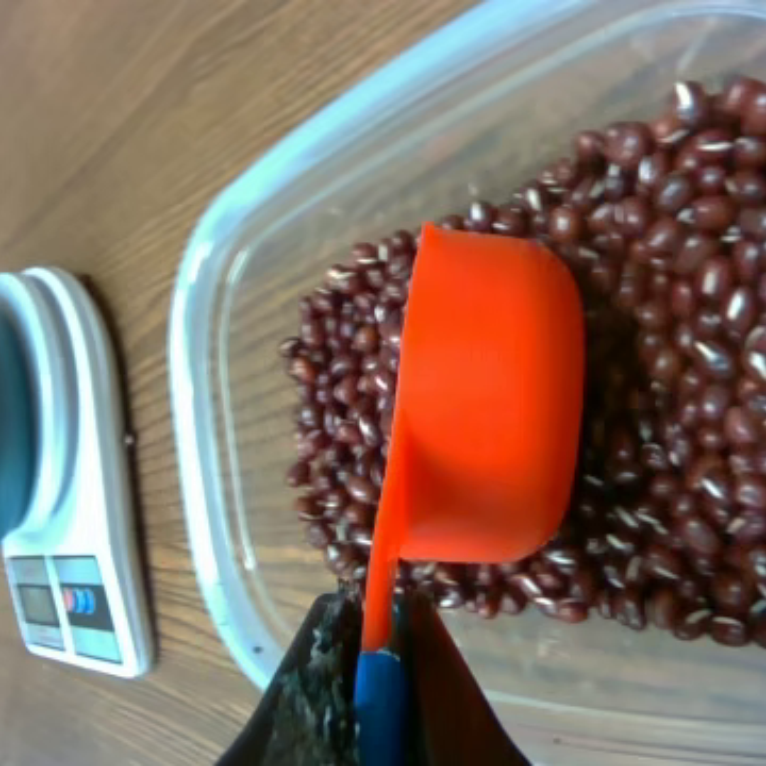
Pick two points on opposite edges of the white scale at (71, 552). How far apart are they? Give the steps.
Physical size: about 21.3 cm
Opposite edges: (36, 268), (86, 667)
Size in pixels = sqrt((86 - 36)^2 + (667 - 268)^2) = 402 px
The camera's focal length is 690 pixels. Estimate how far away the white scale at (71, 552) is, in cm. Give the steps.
Distance from the camera = focal length * physical size / size in pixels = 690 * 21.3 / 402 = 36.6 cm
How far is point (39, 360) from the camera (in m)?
0.33
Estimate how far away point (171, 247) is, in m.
0.32
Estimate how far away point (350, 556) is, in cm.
16.9
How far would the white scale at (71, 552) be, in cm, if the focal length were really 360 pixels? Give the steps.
Distance from the camera = focal length * physical size / size in pixels = 360 * 21.3 / 402 = 19.1 cm
